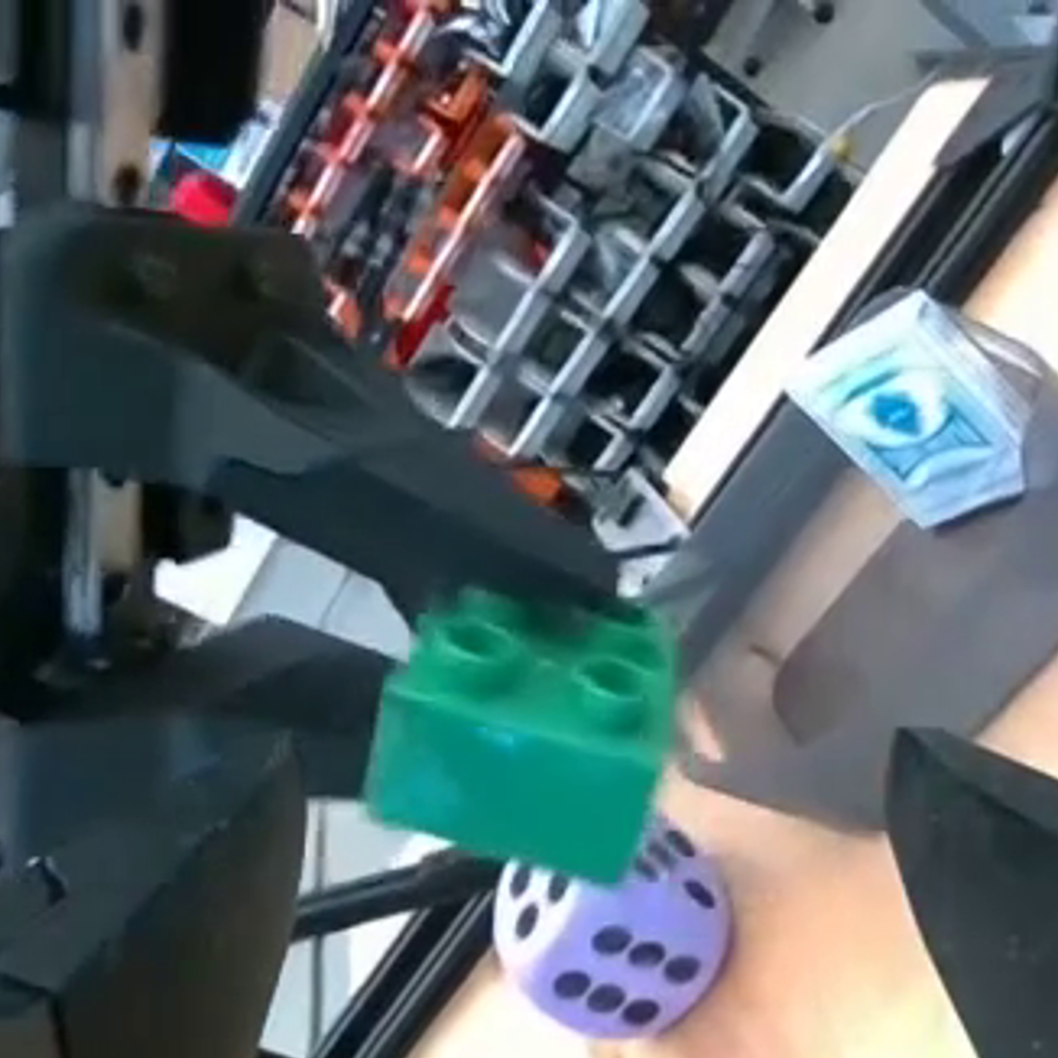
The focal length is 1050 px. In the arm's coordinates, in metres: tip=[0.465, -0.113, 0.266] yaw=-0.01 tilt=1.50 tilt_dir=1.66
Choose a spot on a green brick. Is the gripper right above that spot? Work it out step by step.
Green brick: pixel (527, 712)
Spot straight below the gripper: (635, 791)
Error right in the image ≈ -0.004 m
Error up in the image ≈ 0.011 m
Image right, in the arm's axes = (cos(yaw), sin(yaw)) = (cos(-0.01), sin(-0.01)) = (1.000, -0.010)
Image up, in the arm's axes = (-sin(yaw), cos(yaw)) = (0.010, 1.000)
Move = error right × image right + error up × image up = -0.004 × (1.000, -0.010) + 0.011 × (0.010, 1.000) = (-0.004, 0.011) m
Goal = tip + move = (0.465, -0.113) + (-0.004, 0.011) = (0.461, -0.102) m
Distance to move = √((-0.004)² + 0.011²) = 0.012 m
Lined up (within 0.02 m)? 0.012 < 0.02, so yes
